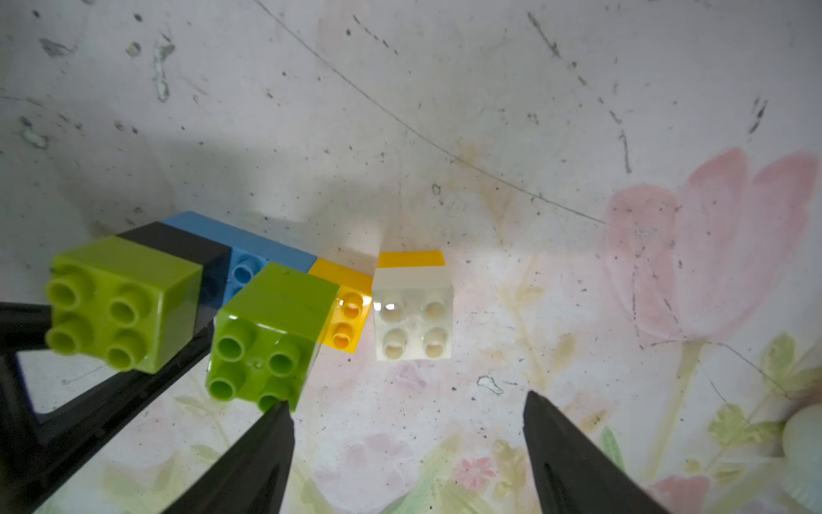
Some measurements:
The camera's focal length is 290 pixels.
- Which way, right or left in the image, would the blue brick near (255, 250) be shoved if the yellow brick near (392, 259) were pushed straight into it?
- Left
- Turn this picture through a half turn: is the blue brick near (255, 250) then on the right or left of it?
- Right
